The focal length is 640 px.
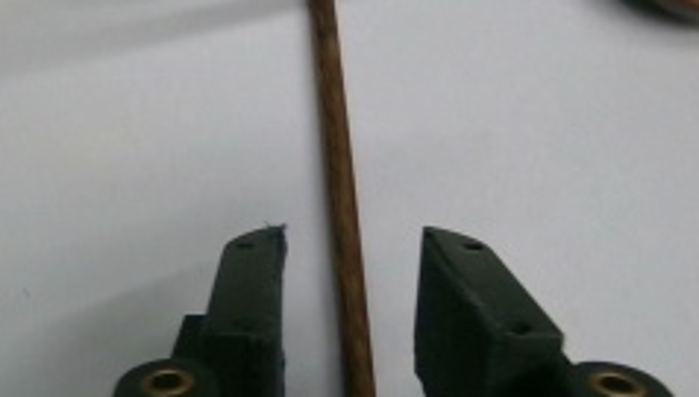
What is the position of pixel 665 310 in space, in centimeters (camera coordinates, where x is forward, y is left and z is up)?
(16.2, -7.7, -2.8)

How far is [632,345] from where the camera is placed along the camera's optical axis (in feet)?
0.504

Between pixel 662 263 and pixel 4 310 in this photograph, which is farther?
pixel 662 263

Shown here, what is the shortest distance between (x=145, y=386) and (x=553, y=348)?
1.84 inches

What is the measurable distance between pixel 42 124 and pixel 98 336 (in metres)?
0.056

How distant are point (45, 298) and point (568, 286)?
0.120 m

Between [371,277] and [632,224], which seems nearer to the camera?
[371,277]

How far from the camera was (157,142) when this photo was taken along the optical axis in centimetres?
15.1

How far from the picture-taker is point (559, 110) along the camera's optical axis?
19.3cm

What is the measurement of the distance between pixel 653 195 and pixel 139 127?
13.9cm

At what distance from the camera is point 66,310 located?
0.123m

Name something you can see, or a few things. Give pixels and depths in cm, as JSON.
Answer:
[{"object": "dark wooden chopstick", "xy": [342, 254], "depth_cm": 14.6}]

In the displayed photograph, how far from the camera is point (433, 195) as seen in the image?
163 mm

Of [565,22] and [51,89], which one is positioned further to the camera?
[565,22]

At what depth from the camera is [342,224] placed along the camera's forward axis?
150 millimetres

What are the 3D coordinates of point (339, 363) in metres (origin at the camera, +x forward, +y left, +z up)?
(0.132, 0.002, -0.034)

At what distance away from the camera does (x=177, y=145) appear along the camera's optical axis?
15.3 cm

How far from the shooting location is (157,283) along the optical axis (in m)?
0.131
